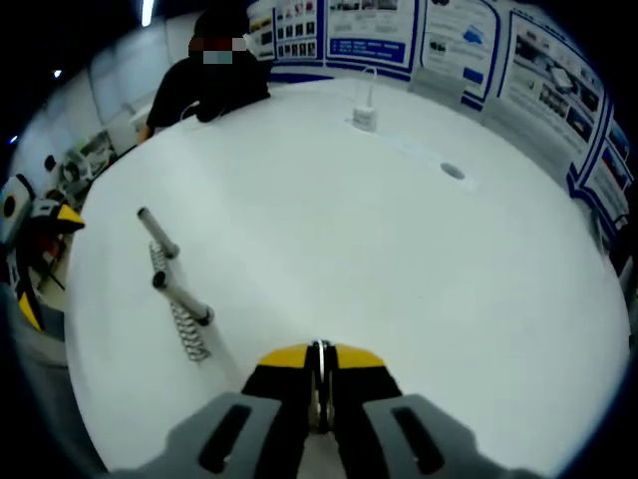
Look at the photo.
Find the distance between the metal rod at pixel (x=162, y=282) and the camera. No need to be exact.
Close to 9 centimeters.
